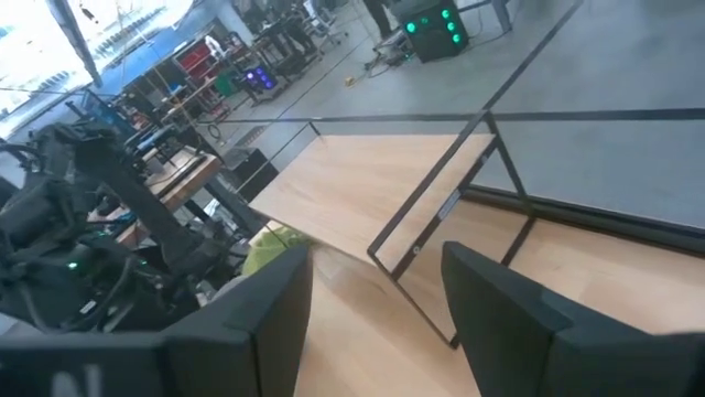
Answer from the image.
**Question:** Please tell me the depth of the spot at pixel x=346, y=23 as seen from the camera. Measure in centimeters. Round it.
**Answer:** Somewhere near 453 cm.

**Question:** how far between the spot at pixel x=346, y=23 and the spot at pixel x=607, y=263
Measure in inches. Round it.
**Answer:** Straight line: 187 in.

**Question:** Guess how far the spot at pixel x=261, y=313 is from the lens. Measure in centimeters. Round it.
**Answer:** Roughly 6 cm from the viewpoint.

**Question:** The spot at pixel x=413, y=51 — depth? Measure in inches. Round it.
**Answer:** It's 144 in away.

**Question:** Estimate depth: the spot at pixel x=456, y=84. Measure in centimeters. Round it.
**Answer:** Around 275 cm.

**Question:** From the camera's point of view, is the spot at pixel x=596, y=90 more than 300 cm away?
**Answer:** no

